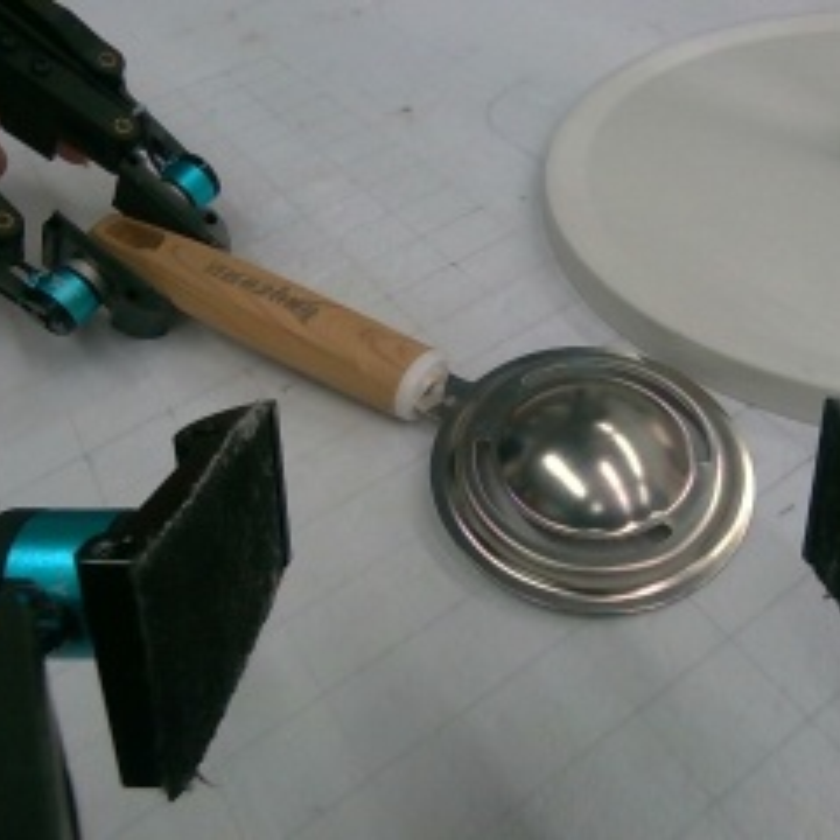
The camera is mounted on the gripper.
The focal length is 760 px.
- In a left-right flipped copy of this picture, which side would the wooden handle be on relative to the ladle, left or right?
- right
- Rotate the picture 90 degrees clockwise. Does the wooden handle end up above or below the ladle?
- above
